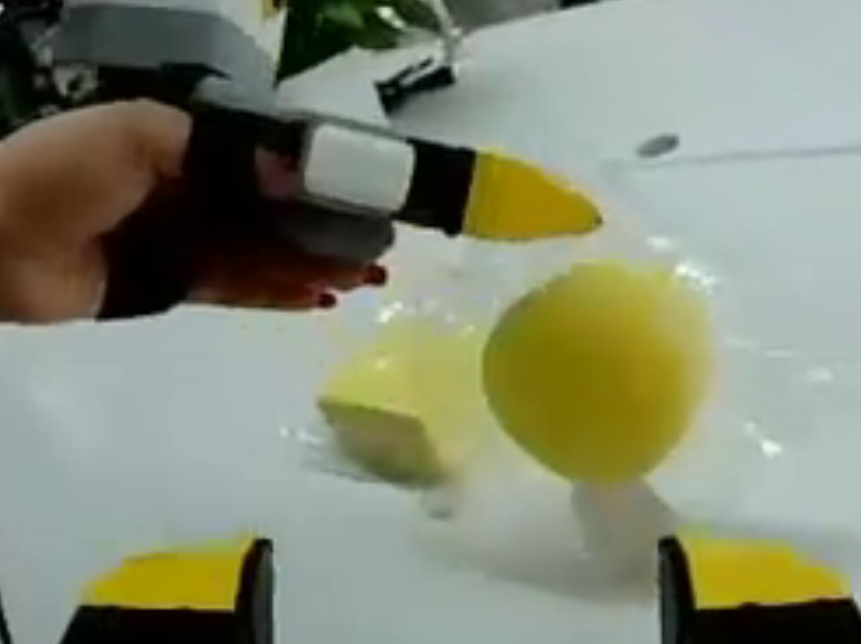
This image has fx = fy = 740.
gripper aperture needed for the round yellow block @ (593, 362)? Measure in inches. Digits only.

3.0

Of the round yellow block @ (593, 362) and the yellow silicone block @ (400, 407), which is a longer way from the camera?

yellow silicone block

What is the direct line distance between the potted plant @ (355, 1) and the yellow silicone block @ (400, 407)? Measure in inches. Digits only.

23.1

